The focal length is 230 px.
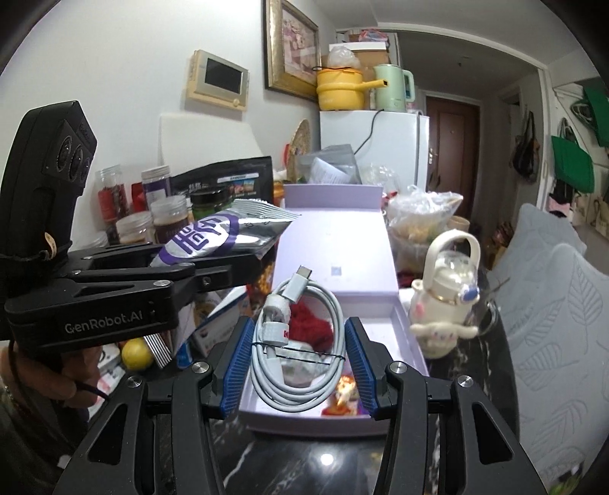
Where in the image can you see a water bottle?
[445,297]

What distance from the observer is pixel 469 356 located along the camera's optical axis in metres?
0.296

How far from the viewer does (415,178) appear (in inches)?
35.76

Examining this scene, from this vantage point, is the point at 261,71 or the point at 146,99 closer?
the point at 146,99

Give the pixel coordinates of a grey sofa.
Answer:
[563,289]

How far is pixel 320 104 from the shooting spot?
0.917m

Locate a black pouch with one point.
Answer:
(228, 183)

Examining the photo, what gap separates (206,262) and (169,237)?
9.44 inches

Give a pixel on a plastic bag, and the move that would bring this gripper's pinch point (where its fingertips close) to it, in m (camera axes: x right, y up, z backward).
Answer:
[419, 217], offset (0.254, 0.127, -0.320)

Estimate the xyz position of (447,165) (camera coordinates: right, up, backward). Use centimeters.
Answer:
(232.0, 147.7, -293.7)

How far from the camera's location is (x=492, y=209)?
2250 mm

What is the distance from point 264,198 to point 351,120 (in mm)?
724

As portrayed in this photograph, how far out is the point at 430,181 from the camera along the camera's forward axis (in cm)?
321.0

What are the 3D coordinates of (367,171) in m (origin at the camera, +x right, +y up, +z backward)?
(0.234, 0.304, -0.741)

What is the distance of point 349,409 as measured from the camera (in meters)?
0.233

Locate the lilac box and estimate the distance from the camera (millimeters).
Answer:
(335, 263), 423 millimeters

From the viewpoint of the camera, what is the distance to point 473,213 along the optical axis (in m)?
2.909

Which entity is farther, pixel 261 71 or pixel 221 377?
pixel 261 71

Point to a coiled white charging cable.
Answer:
[301, 343]

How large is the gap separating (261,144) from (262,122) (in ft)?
0.278

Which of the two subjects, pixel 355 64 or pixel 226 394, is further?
pixel 355 64

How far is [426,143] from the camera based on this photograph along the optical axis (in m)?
0.814

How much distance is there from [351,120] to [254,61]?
501 millimetres
